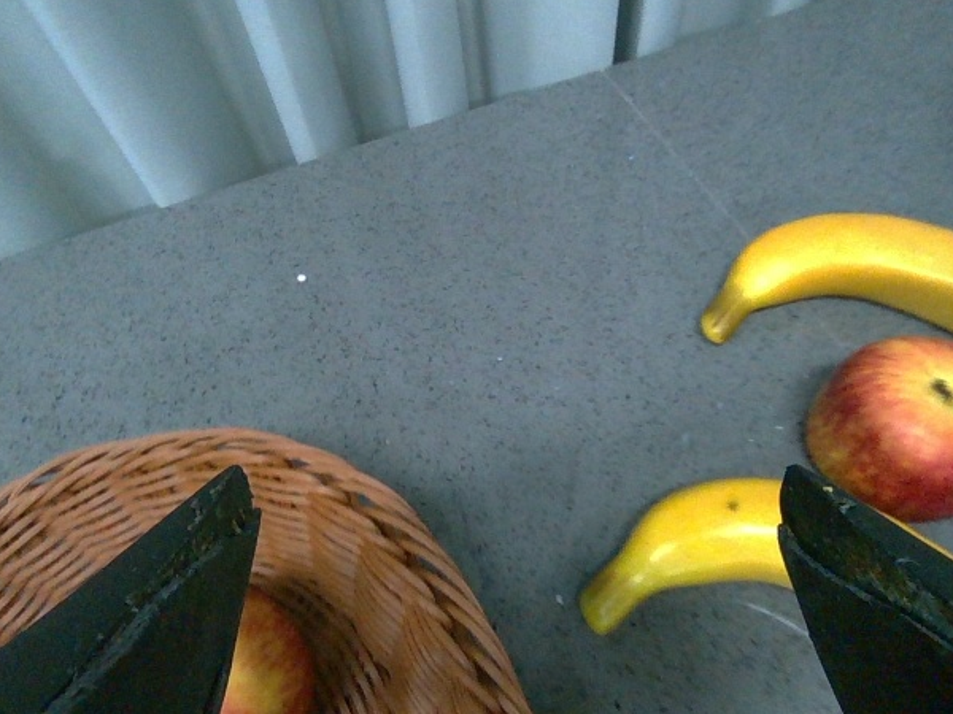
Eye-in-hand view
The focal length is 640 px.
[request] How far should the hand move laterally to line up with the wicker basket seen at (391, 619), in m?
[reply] Left: 0.03 metres.
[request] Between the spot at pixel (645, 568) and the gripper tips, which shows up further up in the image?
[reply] The gripper tips.
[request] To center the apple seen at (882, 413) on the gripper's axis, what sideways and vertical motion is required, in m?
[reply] Right: 0.15 metres and down: 0.07 metres.
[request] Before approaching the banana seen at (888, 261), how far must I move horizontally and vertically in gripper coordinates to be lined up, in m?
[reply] Right: 0.20 metres and down: 0.04 metres.
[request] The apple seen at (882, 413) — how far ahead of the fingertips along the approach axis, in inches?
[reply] 4 inches.
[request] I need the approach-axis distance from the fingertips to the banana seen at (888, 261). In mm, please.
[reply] 195 millimetres.
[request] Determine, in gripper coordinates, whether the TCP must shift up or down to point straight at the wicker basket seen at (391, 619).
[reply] Down.
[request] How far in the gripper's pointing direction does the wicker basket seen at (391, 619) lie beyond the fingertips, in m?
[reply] 0.06 metres.
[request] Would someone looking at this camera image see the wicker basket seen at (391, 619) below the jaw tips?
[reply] Yes.
